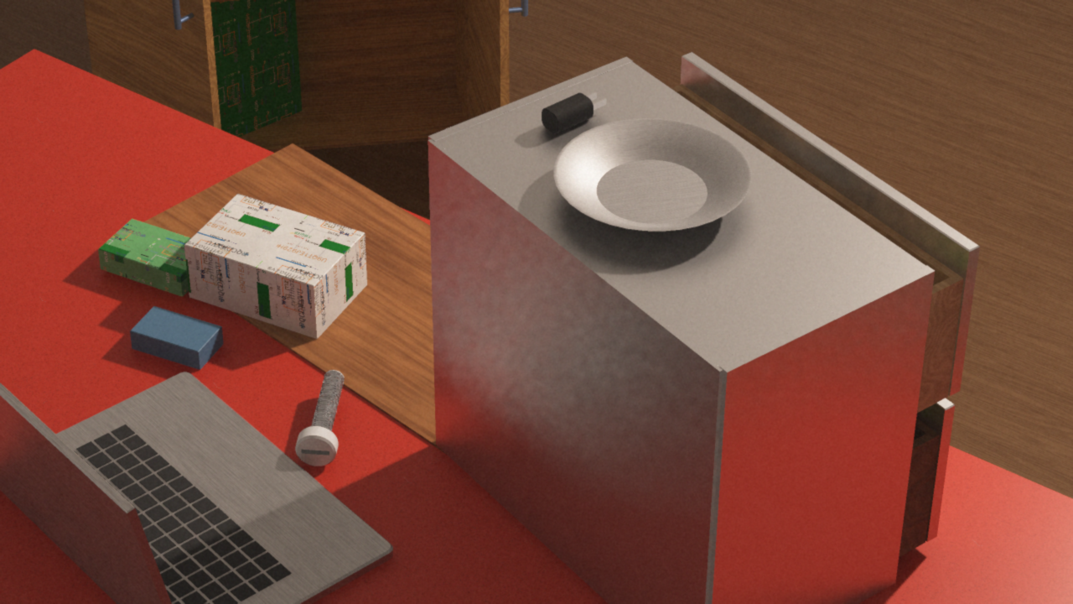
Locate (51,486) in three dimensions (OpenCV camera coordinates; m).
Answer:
(-0.411, 0.157, 2.137)

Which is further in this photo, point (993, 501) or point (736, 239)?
point (993, 501)

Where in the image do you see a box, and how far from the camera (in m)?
(277, 265), 2.470 m

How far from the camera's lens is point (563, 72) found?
4576mm

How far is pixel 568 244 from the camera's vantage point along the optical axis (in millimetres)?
2034

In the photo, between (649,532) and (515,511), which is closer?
(649,532)

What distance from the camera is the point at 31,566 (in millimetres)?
2231

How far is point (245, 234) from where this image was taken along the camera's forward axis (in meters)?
2.510

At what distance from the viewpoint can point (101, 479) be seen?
79.13 inches

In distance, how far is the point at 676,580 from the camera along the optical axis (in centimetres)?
207.9

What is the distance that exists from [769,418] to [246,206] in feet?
2.532

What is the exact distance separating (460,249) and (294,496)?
29.2 centimetres

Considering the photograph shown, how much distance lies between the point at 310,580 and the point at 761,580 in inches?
15.82

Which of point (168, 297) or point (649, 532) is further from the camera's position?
point (168, 297)

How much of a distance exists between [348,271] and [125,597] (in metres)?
0.480

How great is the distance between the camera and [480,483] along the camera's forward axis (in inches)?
91.06

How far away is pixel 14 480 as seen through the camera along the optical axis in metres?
2.238

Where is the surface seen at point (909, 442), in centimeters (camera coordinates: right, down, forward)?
(31.3, 11.8, 211.4)
